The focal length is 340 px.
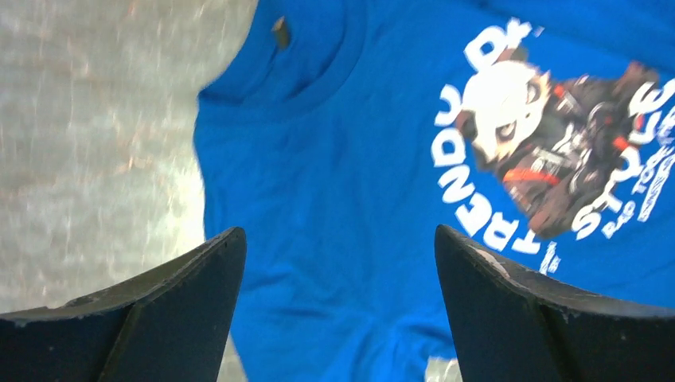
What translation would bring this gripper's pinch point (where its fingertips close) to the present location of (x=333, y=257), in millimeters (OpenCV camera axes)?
(-7, 36, 141)

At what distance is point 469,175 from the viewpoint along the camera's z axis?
11.69 inches

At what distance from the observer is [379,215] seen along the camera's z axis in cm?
29.0

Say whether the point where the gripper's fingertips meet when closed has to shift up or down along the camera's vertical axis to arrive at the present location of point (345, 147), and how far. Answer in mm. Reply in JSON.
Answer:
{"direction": "up", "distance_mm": 54}

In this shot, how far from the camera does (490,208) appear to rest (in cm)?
30.7

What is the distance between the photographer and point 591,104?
303mm

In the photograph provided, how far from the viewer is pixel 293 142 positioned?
26.5 cm

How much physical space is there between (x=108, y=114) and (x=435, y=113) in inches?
9.68

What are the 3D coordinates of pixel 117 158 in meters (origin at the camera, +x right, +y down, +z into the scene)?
(-0.166, -0.025, 0.251)

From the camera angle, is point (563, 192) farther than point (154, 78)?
Yes

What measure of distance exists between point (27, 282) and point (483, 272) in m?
0.324

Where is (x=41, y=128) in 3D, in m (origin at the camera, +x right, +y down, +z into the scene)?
(-0.212, -0.045, 0.239)

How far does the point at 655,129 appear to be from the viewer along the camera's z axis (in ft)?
1.047

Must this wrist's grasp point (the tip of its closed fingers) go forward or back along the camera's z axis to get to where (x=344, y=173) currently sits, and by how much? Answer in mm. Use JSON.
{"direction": "forward", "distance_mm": 128}

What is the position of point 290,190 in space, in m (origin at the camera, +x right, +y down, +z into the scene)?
(-0.041, -0.001, 0.273)

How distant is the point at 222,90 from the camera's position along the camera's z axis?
0.252 meters

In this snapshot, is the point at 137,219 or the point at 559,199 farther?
the point at 559,199

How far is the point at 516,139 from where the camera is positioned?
0.297 m

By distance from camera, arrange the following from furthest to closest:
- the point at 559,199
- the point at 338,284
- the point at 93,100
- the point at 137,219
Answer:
the point at 559,199, the point at 338,284, the point at 137,219, the point at 93,100

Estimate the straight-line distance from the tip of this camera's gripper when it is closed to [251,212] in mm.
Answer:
140

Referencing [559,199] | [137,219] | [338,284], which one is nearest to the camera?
[137,219]

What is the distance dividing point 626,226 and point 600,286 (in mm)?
65

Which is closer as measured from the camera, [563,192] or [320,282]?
[320,282]

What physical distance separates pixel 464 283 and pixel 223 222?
0.205m

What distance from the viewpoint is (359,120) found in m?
0.271

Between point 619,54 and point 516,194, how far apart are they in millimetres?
149

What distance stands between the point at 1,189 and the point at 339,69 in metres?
0.257
